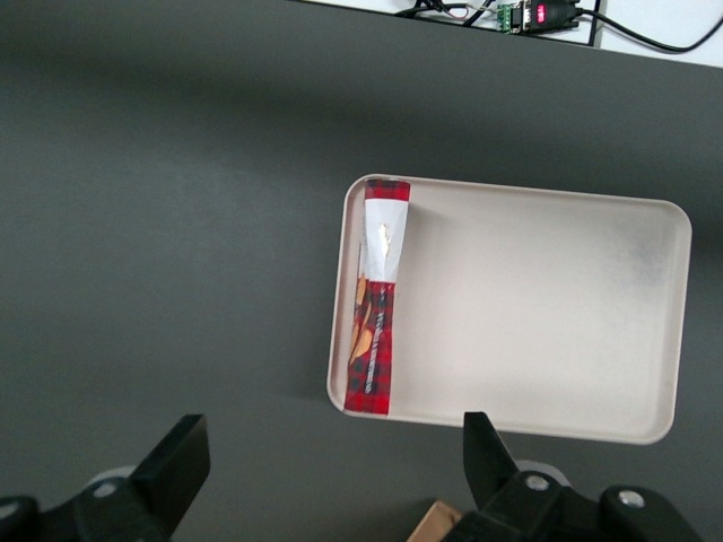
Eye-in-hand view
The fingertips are 12.9 inches off the table.
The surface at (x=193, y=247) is 0.0 inches above the table.
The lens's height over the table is 19.3 inches.
